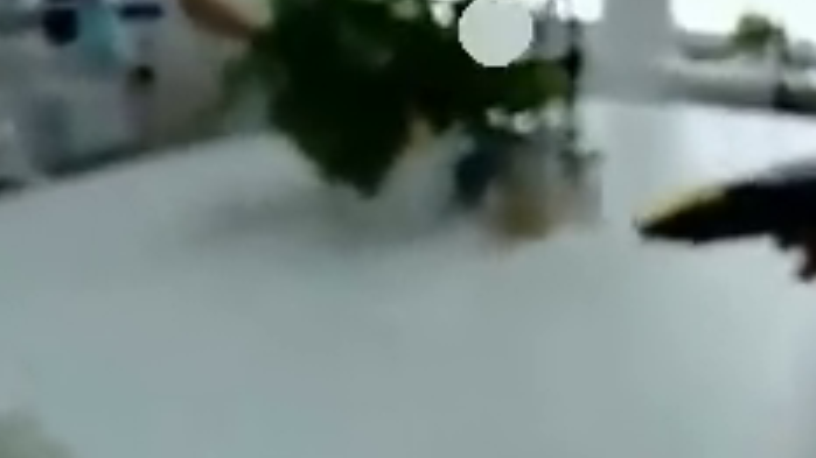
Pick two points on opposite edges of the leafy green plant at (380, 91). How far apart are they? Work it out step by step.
Real size ≈ 22.7 cm
Edge pixels: (328, 180), (433, 2)
Apparent size = √((433 − 328)² + (180 − 2)²) = 207 px
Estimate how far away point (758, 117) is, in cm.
162.8
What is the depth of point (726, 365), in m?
0.492
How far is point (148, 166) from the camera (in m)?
1.302
